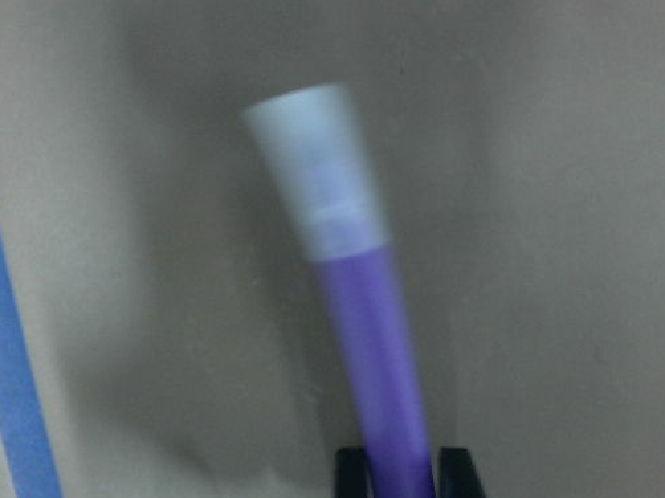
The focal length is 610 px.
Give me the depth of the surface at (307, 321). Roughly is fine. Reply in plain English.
Approximately 0.14 metres.

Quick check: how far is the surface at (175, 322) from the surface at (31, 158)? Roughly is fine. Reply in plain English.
About 0.05 metres.

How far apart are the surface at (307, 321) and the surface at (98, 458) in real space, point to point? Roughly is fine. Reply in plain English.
They're about 0.06 metres apart.

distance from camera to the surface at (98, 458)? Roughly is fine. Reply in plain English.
Somewhere near 0.14 metres.

